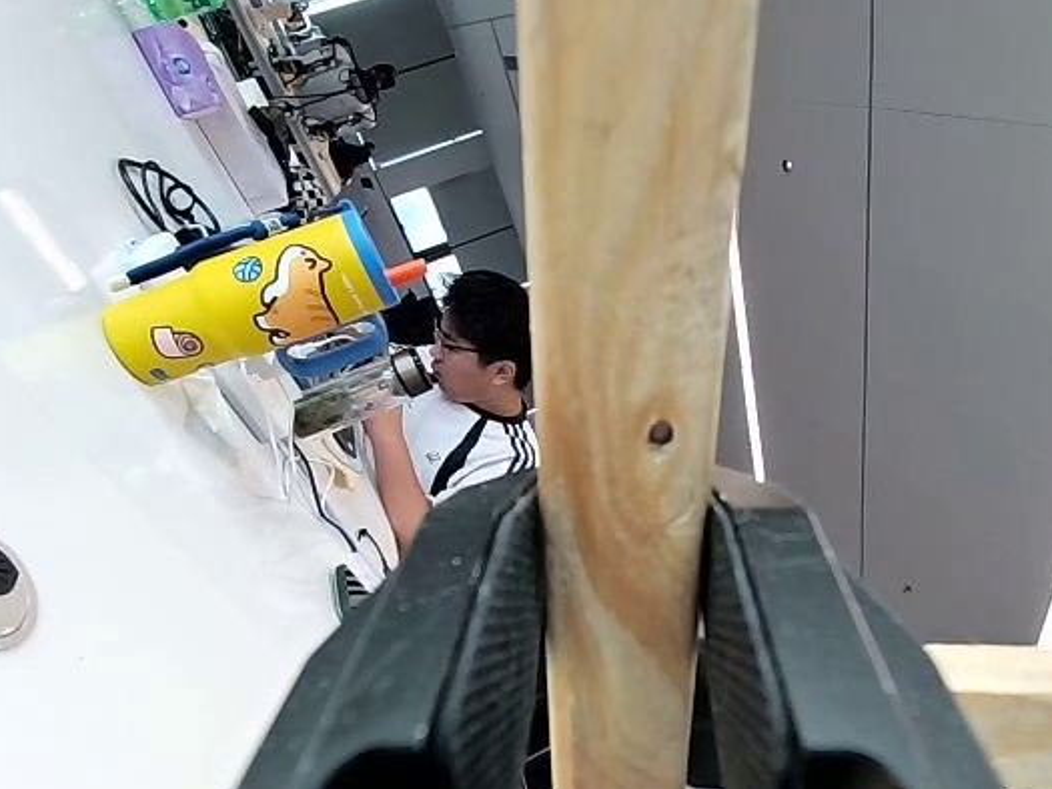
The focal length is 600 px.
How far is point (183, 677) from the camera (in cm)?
37.3
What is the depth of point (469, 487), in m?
0.082
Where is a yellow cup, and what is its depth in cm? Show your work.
Position in the image: (275, 291)
Endpoints: (116, 357), (375, 250)
Size in the image = √((375 - 116)² + (357 - 250)²) = 280 px
True size ≈ 21.2 cm
Distance = focal length · true size / size in the image = 600 · 21.2 / 280 = 45.4 cm
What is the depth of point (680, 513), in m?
0.076
